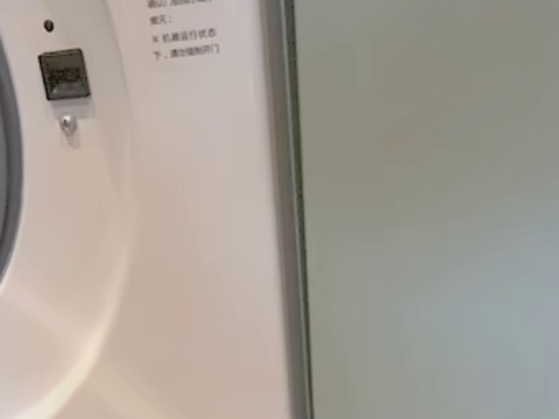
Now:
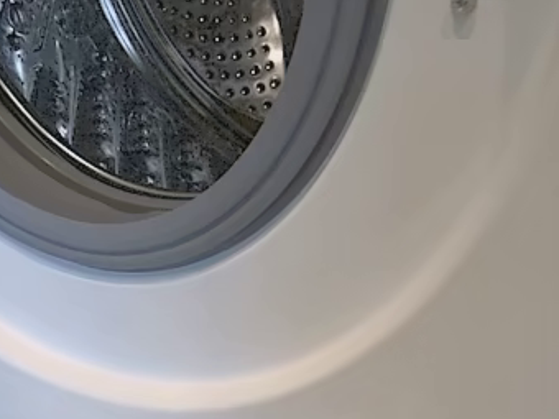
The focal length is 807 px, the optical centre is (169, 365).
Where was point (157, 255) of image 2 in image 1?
out of view
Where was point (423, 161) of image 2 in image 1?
[78, 237]
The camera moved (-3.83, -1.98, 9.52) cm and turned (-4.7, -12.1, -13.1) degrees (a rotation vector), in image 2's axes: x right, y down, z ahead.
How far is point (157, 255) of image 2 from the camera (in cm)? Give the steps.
Same point in image 1: out of view, so can't triangulate
Depth ≈ 41.9 cm
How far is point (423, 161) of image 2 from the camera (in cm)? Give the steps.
Same point in image 1: (78, 237)
Lens distortion: small
Corrected for the turn = (78, 237) rotated by (4.7, 12.1, 13.1) degrees = (287, 170)
Shift in x = 287 − 423 = -136 px
Pixels from centre = 287 − 169 = 118 px
Depth = (focal length × move right − pixels from centre × move ahead) ÷ shift = (807 × (-3.83) − 118 × 9.52) ÷ (-136) = (-3090.81 − 1123.36) ÷ (-136) = -4214.17 ÷ (-136) = 31.0 cm
